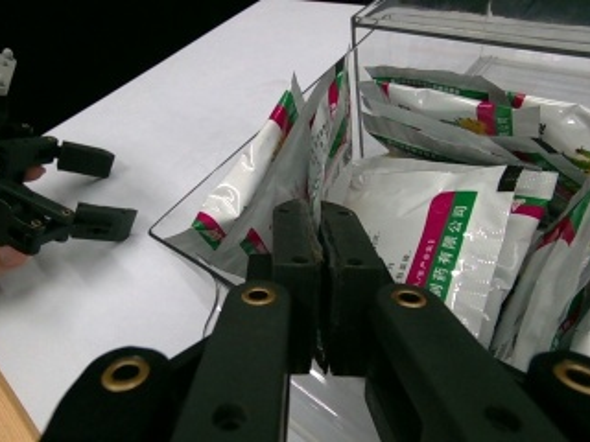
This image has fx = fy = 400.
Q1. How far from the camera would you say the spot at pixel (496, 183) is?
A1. ~12.3 centimetres

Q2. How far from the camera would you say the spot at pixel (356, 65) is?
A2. ~20.3 centimetres

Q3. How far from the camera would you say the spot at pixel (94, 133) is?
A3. ~37.8 centimetres

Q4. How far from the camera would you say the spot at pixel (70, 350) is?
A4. ~21.9 centimetres

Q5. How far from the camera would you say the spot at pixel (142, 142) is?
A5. ~35.4 centimetres

